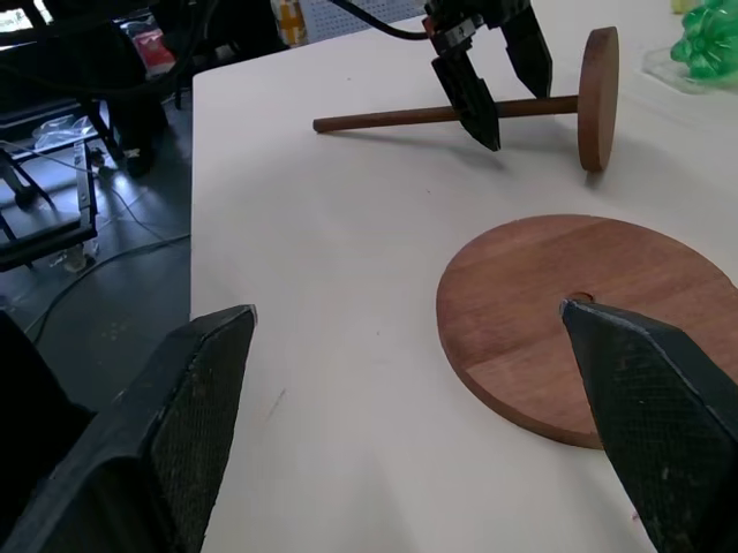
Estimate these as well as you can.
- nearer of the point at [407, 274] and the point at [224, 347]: the point at [224, 347]
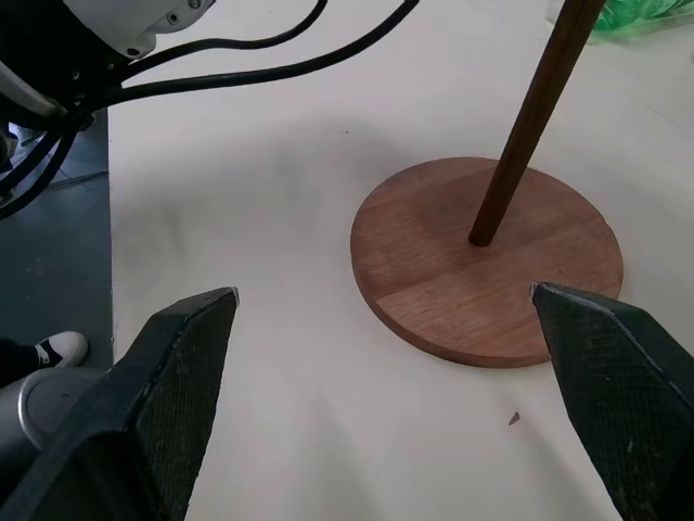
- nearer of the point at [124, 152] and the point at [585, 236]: the point at [585, 236]
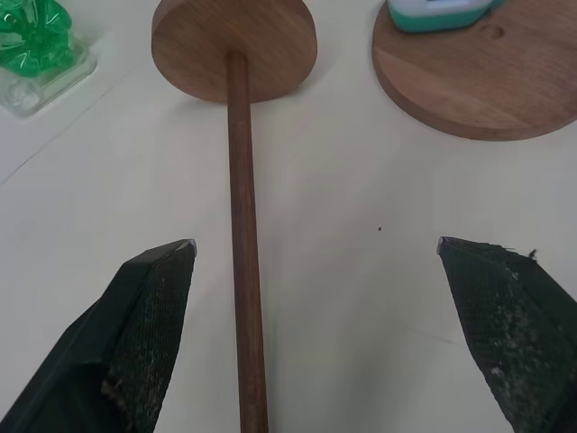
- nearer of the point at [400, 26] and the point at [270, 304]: the point at [270, 304]
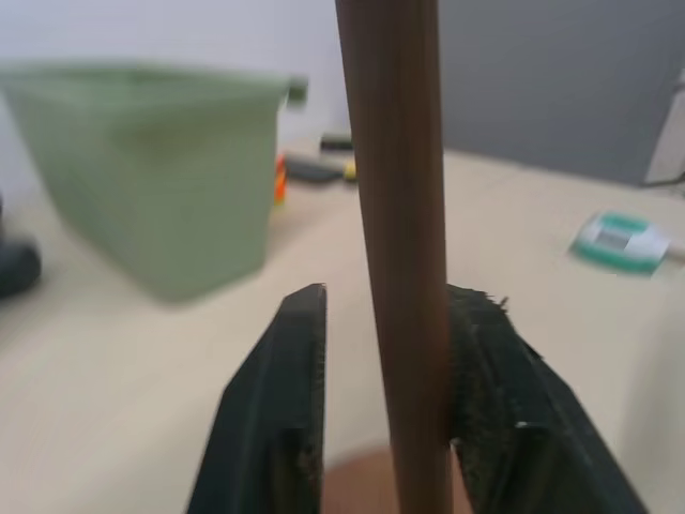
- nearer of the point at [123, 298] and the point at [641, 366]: the point at [641, 366]
